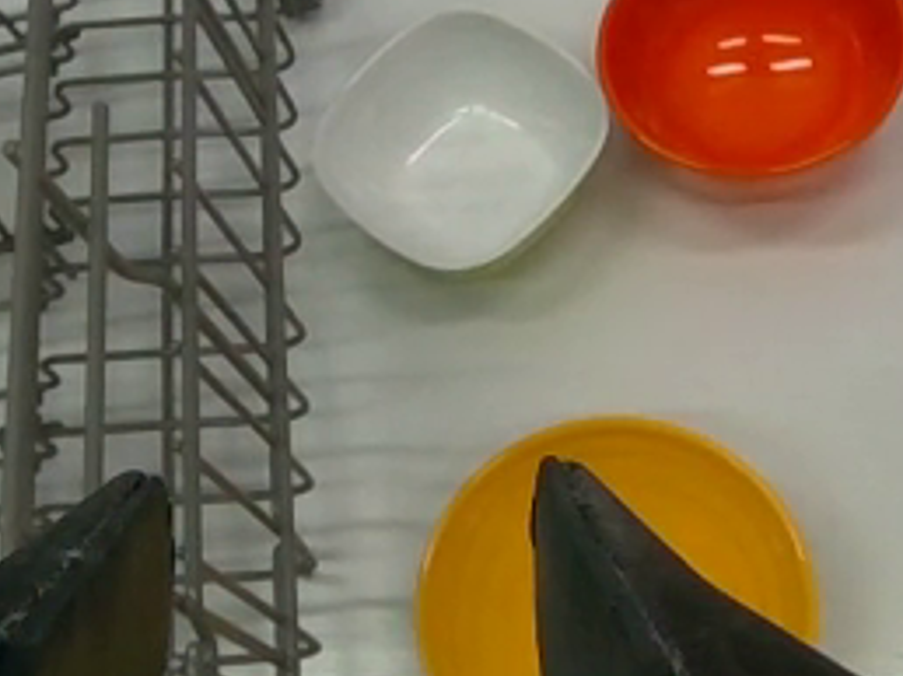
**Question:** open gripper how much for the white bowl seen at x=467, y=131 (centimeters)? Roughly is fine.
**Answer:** 9 cm

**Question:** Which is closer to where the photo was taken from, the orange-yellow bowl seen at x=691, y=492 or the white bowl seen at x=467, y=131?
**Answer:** the orange-yellow bowl

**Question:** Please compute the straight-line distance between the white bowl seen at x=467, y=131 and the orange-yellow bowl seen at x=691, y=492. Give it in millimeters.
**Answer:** 182 mm

